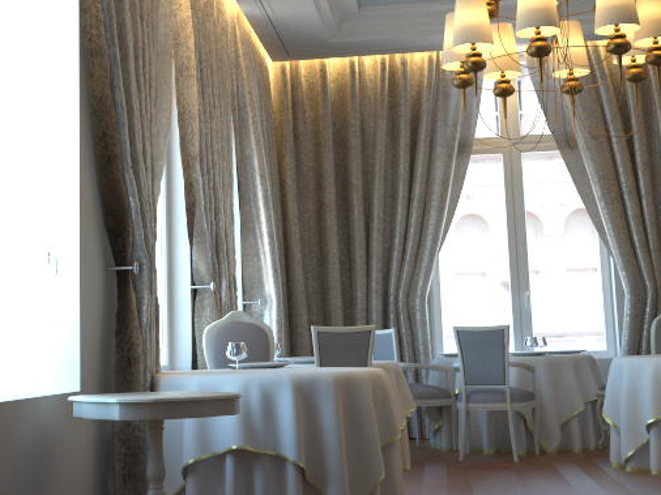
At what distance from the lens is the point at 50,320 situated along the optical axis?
6105 millimetres

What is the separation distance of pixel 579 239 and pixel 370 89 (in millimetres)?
7370

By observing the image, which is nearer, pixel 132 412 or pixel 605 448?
pixel 132 412

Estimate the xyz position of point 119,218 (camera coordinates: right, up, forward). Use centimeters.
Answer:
(-120, 16, 654)

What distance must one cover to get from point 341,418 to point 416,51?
684 cm

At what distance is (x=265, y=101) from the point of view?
38.8 ft

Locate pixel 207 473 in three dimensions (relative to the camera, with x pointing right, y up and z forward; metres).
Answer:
(-0.67, -1.22, 6.34)

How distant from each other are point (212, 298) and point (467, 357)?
2325mm

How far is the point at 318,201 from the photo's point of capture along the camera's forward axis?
1267 cm

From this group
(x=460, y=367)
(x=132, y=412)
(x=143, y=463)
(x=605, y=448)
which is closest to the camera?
(x=132, y=412)

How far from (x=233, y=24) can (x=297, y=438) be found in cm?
543

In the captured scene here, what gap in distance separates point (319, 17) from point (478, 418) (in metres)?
3.99

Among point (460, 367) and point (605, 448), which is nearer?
point (460, 367)

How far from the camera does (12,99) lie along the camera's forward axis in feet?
20.4

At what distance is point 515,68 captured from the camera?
793 cm

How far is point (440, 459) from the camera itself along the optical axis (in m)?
10.1

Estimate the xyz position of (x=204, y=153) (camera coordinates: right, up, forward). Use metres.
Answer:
(-0.96, 0.72, 8.79)

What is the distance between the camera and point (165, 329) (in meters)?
8.82

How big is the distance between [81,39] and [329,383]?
233 cm

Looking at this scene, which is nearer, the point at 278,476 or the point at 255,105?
the point at 278,476

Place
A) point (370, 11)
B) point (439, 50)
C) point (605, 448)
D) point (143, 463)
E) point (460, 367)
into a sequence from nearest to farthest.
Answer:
point (143, 463) < point (460, 367) < point (605, 448) < point (370, 11) < point (439, 50)

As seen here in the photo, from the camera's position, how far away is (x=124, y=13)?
6494 mm

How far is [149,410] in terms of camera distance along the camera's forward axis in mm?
5096
